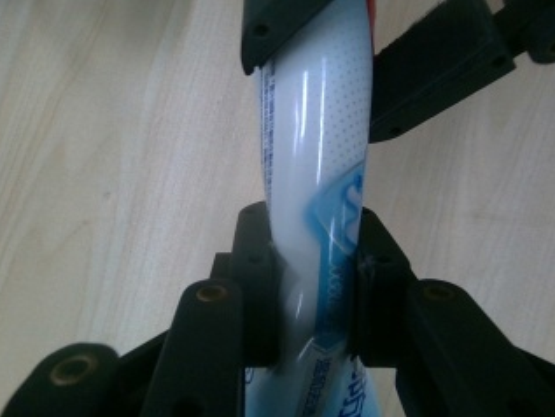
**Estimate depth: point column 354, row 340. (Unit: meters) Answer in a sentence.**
In camera coordinates, point column 354, row 340 has a depth of 0.079 meters.

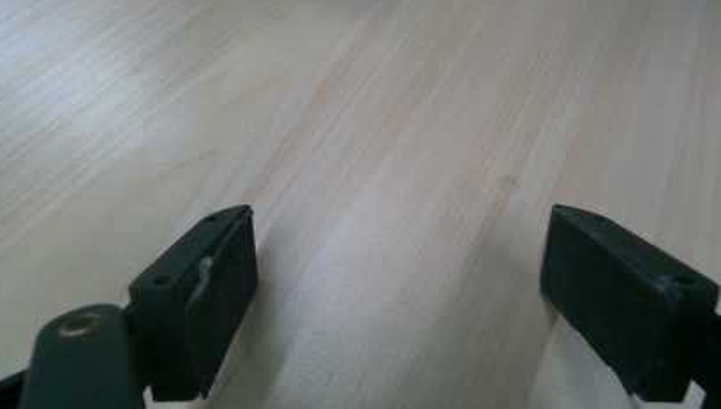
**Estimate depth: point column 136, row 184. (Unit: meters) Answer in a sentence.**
In camera coordinates, point column 136, row 184 has a depth of 0.120 meters.

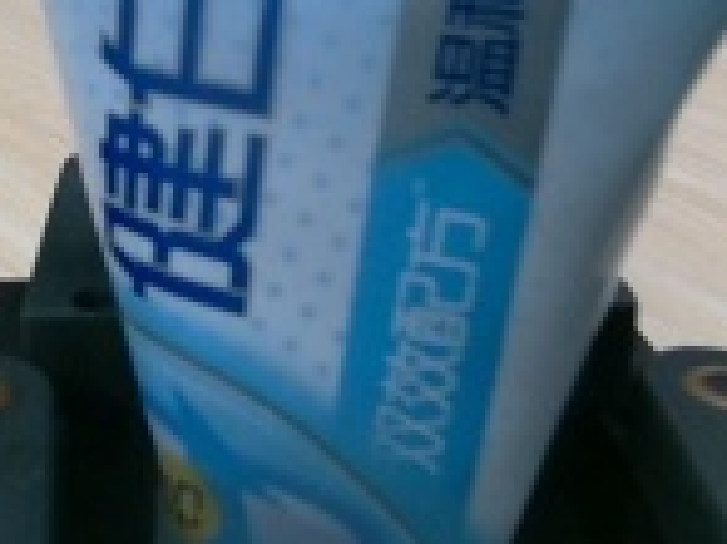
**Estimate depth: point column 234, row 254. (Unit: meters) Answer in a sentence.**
In camera coordinates, point column 234, row 254 has a depth of 0.060 meters.

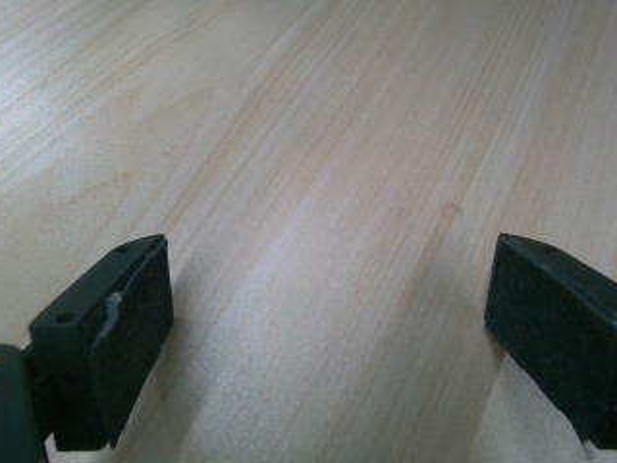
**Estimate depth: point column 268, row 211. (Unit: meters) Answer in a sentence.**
In camera coordinates, point column 268, row 211 has a depth of 0.118 meters.

